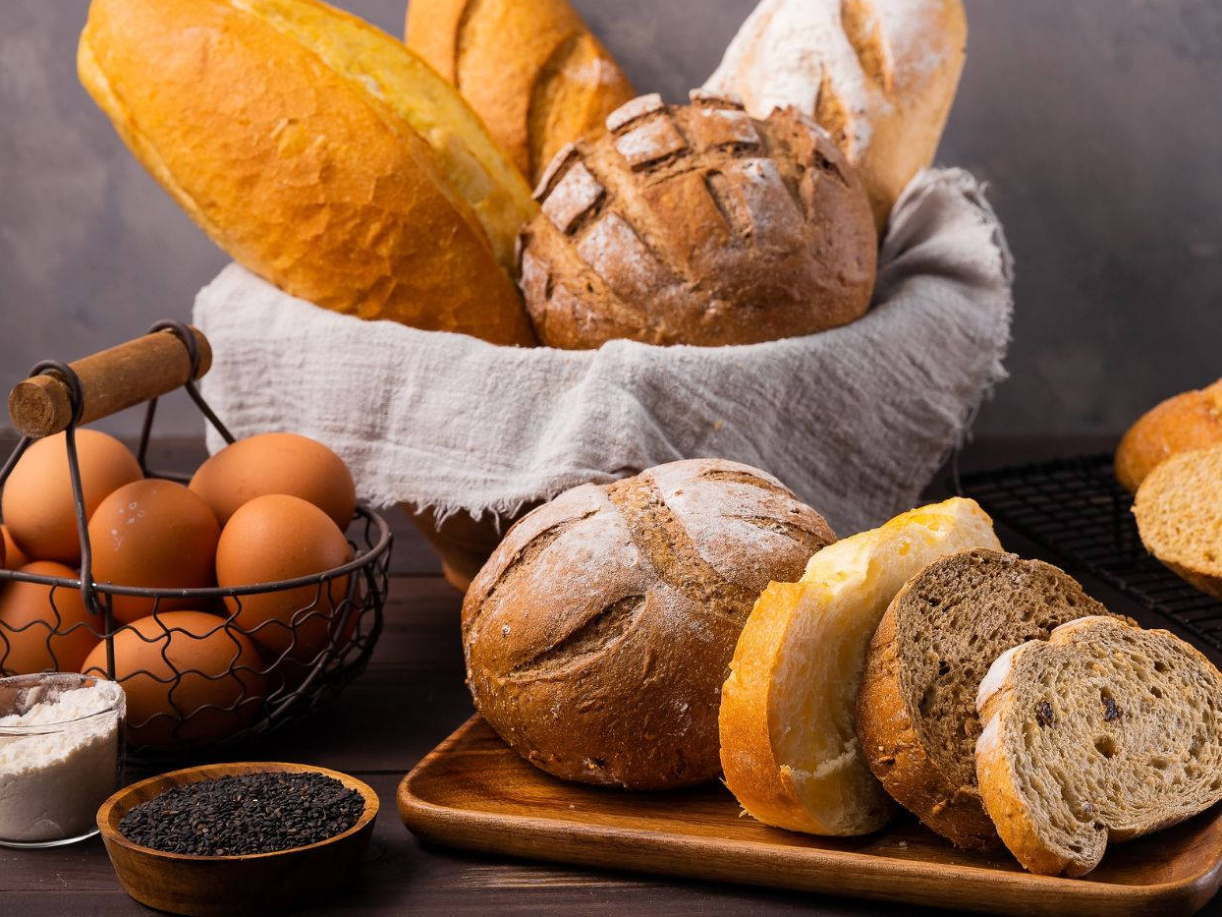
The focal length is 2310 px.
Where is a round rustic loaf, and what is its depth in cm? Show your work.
Location: (628, 619)
Opposite edges: (511, 744), (767, 476)
Size in pixels = √((767 - 511)² + (744 - 476)²) = 371 px
True size ≈ 13.2 cm
Depth = focal length × true size / size in pixels = 2310 × 13.2 / 371 = 82.2 cm
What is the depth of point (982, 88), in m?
1.24
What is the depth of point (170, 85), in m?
0.95
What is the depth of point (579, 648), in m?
0.82
